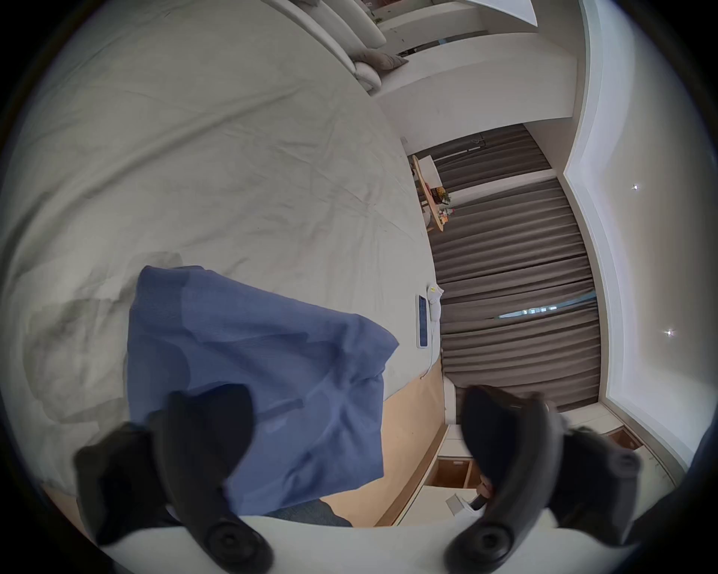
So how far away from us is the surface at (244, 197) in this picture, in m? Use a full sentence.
Along the camera's viewing axis, the surface at (244, 197) is 0.182 meters out.
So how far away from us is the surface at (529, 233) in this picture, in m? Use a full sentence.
Along the camera's viewing axis, the surface at (529, 233) is 2.274 meters out.
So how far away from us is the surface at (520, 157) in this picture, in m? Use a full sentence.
Along the camera's viewing axis, the surface at (520, 157) is 2.313 meters out.
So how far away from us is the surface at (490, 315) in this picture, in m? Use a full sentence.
Along the camera's viewing axis, the surface at (490, 315) is 2.471 meters out.
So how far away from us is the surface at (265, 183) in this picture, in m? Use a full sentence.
Along the camera's viewing axis, the surface at (265, 183) is 0.207 meters out.
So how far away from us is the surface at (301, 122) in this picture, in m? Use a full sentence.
Along the camera's viewing axis, the surface at (301, 122) is 0.273 meters out.
